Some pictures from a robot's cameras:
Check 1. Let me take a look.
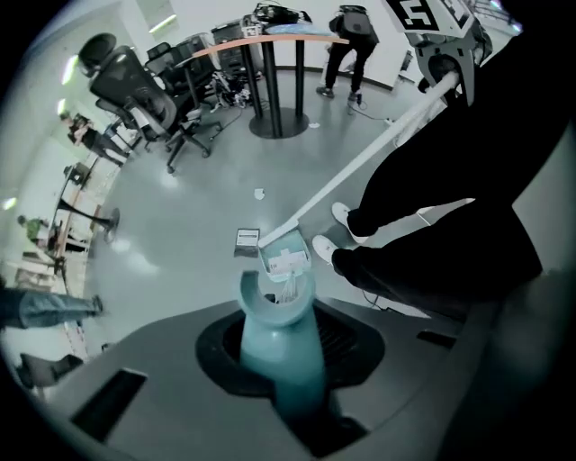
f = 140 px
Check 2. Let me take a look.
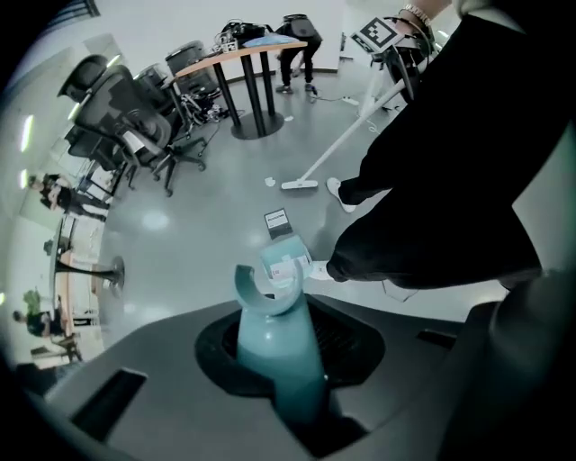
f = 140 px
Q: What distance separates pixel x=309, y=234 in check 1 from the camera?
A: 0.802 m
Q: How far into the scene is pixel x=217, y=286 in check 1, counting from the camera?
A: 0.732 m
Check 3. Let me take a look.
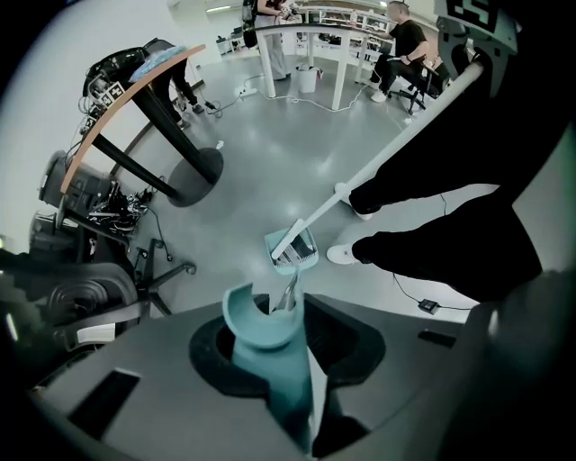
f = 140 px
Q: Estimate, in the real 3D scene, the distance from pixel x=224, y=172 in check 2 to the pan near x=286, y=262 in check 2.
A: 0.918 m
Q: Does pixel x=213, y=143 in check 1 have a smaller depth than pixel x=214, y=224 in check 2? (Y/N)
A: N
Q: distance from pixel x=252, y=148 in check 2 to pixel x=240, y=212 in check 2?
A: 0.658 m
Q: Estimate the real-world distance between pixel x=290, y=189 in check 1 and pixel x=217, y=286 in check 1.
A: 0.776 m
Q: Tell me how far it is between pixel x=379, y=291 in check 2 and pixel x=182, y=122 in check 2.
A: 1.885 m
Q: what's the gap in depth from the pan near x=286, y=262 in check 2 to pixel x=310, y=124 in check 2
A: 0.448 m
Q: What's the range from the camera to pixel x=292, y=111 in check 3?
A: 1.070 m
